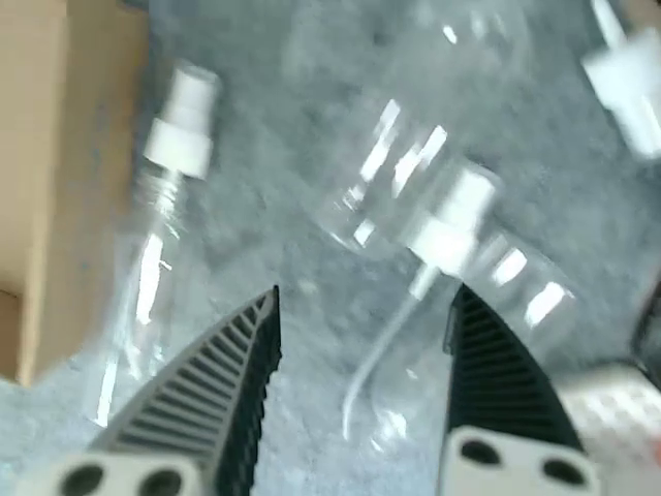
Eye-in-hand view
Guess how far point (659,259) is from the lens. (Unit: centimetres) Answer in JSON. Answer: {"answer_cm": 19.4}
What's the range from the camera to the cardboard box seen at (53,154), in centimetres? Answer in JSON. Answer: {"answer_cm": 16.0}
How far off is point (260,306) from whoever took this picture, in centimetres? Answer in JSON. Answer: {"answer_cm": 12.5}
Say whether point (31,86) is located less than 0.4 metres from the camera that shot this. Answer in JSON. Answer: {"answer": true}
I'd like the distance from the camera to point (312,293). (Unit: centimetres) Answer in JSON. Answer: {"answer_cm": 22.3}
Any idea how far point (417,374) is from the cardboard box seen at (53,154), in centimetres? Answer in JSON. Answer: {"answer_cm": 17.6}
